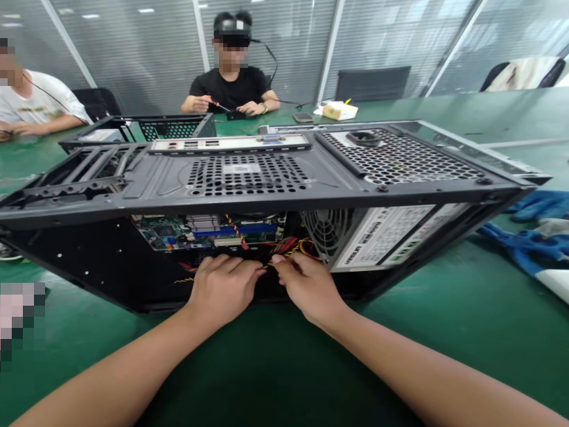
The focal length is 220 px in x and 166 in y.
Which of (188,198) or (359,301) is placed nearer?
(188,198)

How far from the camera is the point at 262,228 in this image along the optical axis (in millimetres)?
368

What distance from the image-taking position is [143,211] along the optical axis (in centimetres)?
12.0

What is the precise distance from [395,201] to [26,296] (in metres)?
0.530

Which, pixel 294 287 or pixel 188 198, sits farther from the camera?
pixel 294 287

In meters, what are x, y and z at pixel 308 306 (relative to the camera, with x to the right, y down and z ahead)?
(0.026, 0.145, 0.255)

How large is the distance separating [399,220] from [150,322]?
1.151ft

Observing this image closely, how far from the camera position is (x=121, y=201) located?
12.0 cm

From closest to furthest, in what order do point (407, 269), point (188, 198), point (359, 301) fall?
point (188, 198), point (407, 269), point (359, 301)

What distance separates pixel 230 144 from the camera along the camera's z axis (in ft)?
0.739

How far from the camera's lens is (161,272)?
1.103 feet

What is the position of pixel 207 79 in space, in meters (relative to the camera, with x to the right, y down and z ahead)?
(-0.447, -1.000, 1.257)

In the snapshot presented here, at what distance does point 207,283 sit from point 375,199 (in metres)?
0.222

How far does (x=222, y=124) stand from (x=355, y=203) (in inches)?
48.83

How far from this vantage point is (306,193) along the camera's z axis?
149 mm

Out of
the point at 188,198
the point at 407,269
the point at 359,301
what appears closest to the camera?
the point at 188,198

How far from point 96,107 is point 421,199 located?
228.0cm

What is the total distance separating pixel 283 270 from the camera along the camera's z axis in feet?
0.945

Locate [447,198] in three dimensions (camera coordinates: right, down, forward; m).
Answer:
(0.099, -0.011, 0.166)

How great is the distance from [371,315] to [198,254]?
0.304 metres

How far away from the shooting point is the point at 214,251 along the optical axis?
0.386 m

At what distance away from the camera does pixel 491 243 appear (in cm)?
50.6
